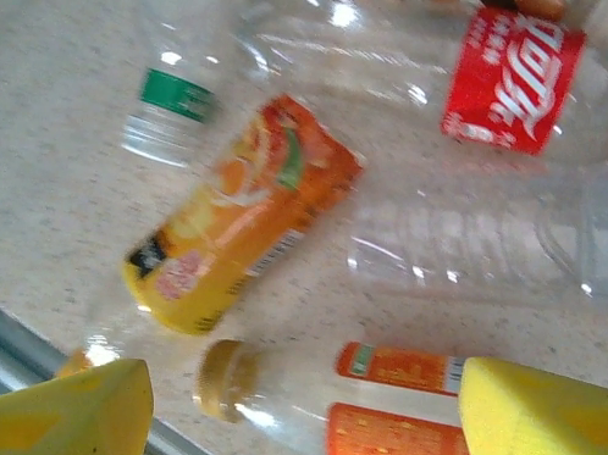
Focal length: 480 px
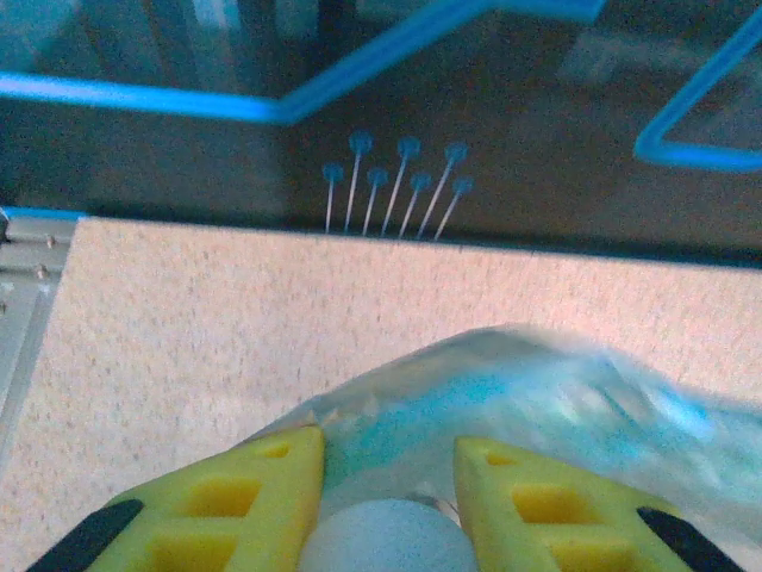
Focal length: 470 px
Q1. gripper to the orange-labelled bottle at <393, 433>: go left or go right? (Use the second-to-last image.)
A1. Going by the photo, right.

